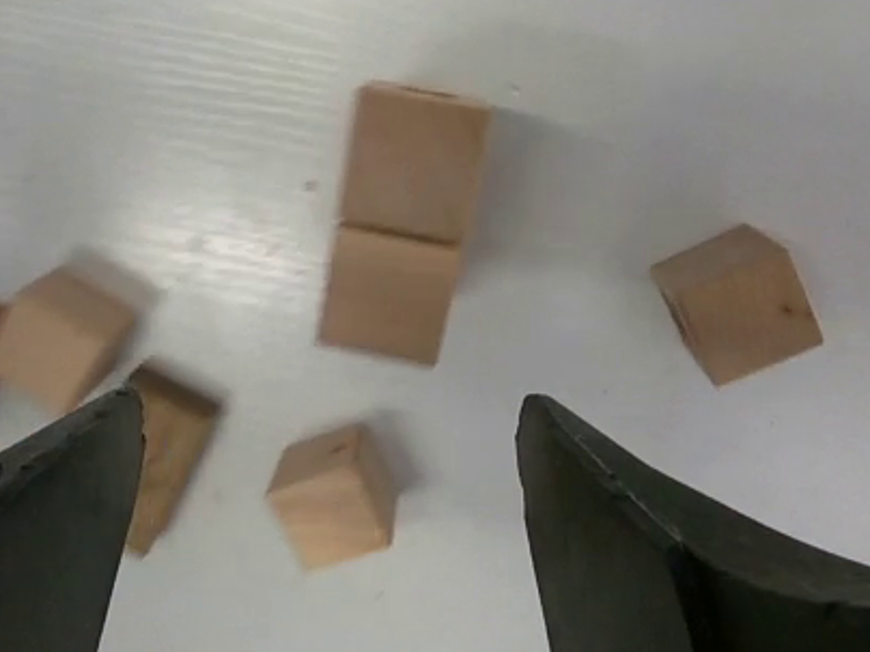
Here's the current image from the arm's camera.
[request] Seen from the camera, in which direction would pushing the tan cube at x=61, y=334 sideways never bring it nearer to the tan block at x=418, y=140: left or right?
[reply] left
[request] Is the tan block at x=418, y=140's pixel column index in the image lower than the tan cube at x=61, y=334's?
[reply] no
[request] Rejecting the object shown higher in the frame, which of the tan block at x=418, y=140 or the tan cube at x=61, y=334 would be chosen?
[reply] the tan cube
